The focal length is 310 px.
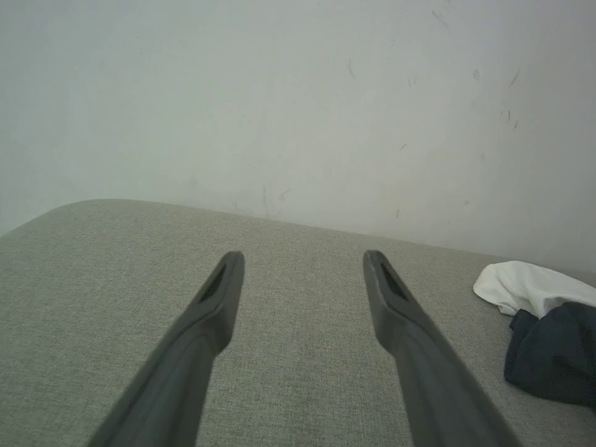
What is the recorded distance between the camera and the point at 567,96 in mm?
461

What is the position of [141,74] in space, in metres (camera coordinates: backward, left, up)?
(-0.505, 0.258, 0.245)

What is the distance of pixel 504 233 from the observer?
0.59m

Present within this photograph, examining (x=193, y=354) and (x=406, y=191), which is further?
(x=406, y=191)

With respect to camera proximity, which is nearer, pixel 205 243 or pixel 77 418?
pixel 77 418

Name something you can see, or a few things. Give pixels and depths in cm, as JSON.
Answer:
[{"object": "pale wall", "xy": [291, 92], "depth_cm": 50.1}]

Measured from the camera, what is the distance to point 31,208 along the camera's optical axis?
64.4 cm

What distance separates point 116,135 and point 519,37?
689 mm

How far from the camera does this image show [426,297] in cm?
32.0

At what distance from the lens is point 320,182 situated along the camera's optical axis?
22.48 inches

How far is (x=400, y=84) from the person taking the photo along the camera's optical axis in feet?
1.57

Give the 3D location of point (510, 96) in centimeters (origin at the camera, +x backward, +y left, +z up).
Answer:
(-47.1, -34.7, 20.9)

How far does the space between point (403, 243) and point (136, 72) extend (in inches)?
19.89

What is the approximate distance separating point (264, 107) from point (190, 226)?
241 mm

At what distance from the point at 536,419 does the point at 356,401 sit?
0.14 m

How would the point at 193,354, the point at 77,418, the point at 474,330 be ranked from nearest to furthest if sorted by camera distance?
the point at 193,354
the point at 77,418
the point at 474,330

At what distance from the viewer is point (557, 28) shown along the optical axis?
0.42 m

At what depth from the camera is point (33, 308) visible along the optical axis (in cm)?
25.9
